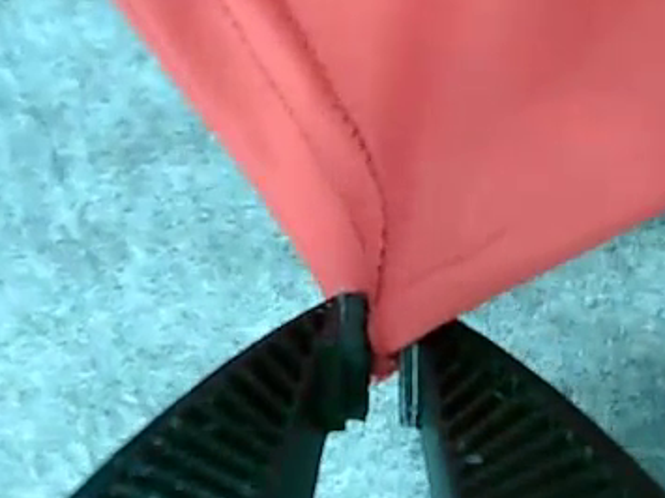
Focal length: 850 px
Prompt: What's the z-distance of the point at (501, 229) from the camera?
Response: Its depth is about 12.6 centimeters.

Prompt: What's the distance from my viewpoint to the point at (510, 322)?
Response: The depth is 14.5 centimeters.

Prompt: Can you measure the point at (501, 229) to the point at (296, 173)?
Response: About 3.2 centimeters.

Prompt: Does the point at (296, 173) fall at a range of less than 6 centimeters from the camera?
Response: no

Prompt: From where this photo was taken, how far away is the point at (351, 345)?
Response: It's roughly 11.9 centimeters from the lens.

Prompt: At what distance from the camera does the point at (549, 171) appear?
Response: Close to 12.4 centimeters.

